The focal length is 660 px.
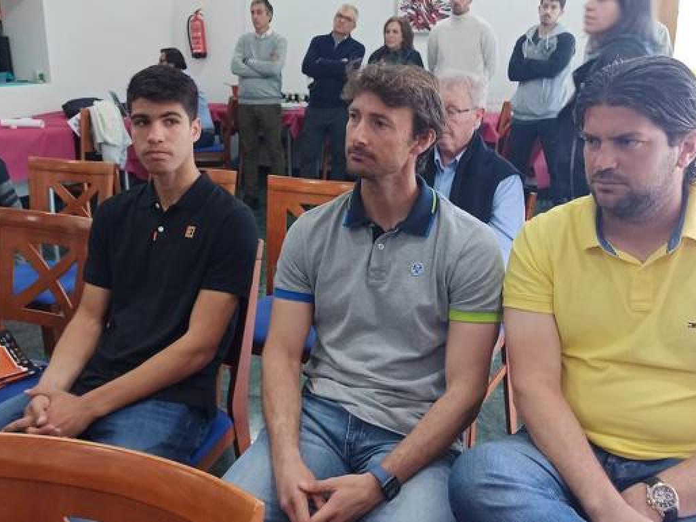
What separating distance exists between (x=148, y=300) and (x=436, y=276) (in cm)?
68

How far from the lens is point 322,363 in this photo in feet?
4.74

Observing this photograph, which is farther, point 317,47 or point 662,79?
point 317,47

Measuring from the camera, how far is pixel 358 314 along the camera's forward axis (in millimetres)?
1374

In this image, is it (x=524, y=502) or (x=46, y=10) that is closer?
(x=524, y=502)

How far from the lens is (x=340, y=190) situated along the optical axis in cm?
210

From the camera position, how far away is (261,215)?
4952 mm

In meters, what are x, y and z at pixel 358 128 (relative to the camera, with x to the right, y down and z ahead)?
(0.02, -0.28, 1.38)

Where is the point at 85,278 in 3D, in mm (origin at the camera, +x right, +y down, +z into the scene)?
(-642, 44, 1645)

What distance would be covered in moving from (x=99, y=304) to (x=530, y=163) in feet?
11.4

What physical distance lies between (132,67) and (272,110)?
2.03 m

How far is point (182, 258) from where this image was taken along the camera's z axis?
154 cm

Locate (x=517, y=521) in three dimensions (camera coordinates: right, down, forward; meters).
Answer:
(0.28, 0.42, 1.06)

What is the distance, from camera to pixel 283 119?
18.7 ft

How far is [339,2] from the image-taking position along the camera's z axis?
6.52 m

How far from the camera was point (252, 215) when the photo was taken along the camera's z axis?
1.61 metres

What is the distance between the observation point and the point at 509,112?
5.33 meters

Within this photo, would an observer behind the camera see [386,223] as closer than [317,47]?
Yes

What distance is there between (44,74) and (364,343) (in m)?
5.38

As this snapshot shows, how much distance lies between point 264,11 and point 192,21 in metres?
1.89

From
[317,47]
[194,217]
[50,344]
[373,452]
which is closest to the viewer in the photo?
[373,452]

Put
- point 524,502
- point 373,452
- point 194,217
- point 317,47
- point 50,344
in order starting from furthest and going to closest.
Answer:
point 317,47 → point 50,344 → point 194,217 → point 373,452 → point 524,502

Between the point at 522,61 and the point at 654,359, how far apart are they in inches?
138
